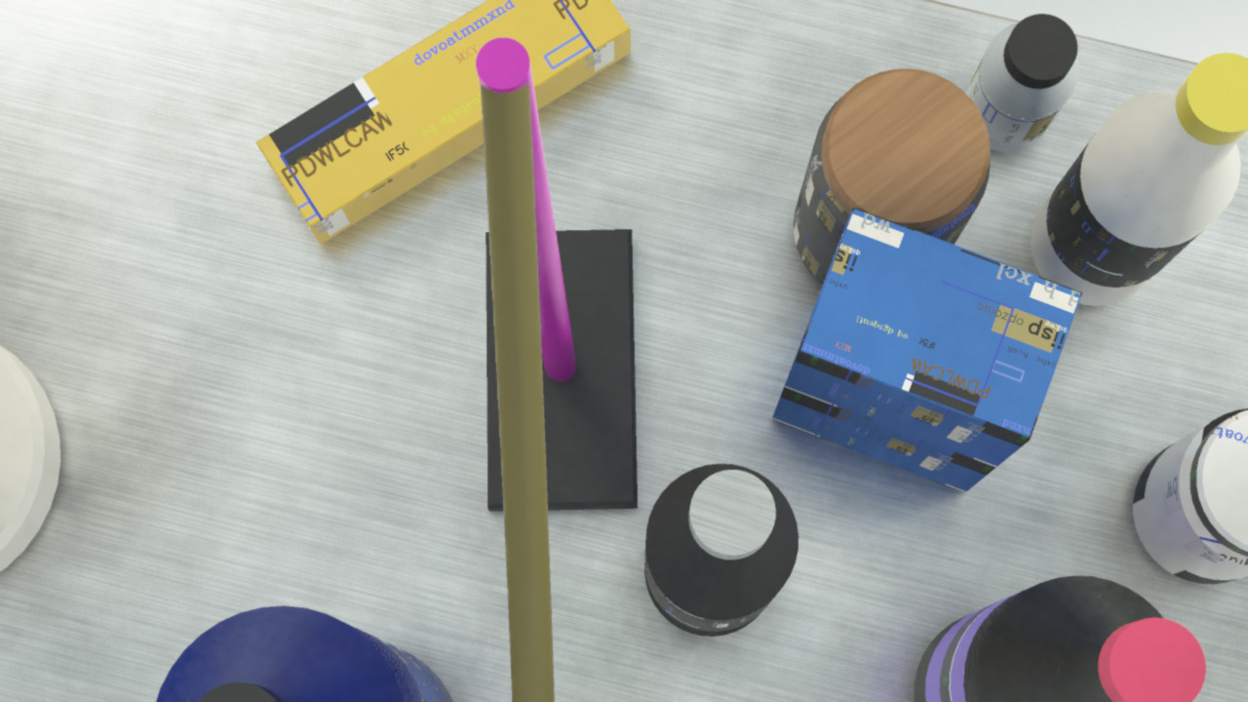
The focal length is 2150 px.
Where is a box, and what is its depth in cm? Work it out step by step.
Location: (925, 353)
Edge pixels: (812, 312), (1043, 400)
Size in pixels = sqrt((1043 - 812)**2 + (400 - 312)**2) = 247 px
Physical size ~ 9.5 cm
Depth = focal length * physical size / size in pixels = 2150 * 9.5 / 247 = 82.7 cm
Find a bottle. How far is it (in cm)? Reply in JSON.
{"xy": [719, 548], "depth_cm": 74.9}
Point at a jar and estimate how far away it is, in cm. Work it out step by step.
Location: (893, 162)
Edge pixels: (859, 82), (903, 224)
Size in pixels = sqrt((903 - 859)**2 + (224 - 82)**2) = 149 px
Physical size ~ 6.1 cm
Depth = focal length * physical size / size in pixels = 2150 * 6.1 / 149 = 88.0 cm
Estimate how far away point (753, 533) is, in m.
0.750
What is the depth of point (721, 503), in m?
0.752
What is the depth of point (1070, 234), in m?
0.931
